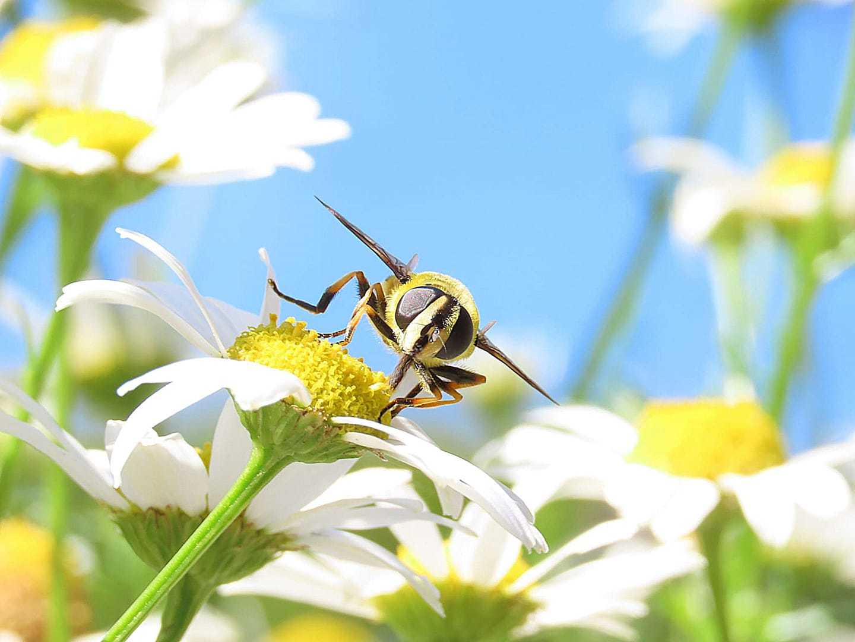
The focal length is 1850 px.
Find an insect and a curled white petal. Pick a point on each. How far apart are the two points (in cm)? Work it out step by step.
Insect: pixel (417, 325), depth: about 9.8 cm
Curled white petal: pixel (455, 478), depth: about 7.8 cm
Difference across the image: about 0.7 cm
Depth difference = 9.8 - 7.8 = 2.0 cm
Straight-line distance = sqrt(difference across the image^2 + depth difference^2) = sqrt(0.7^2 + 2.0^2) = 2.1 cm
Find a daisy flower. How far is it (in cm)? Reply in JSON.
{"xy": [289, 377], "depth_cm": 7.8}
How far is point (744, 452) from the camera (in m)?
0.121
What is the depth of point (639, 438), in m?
0.122
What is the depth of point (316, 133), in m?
0.107
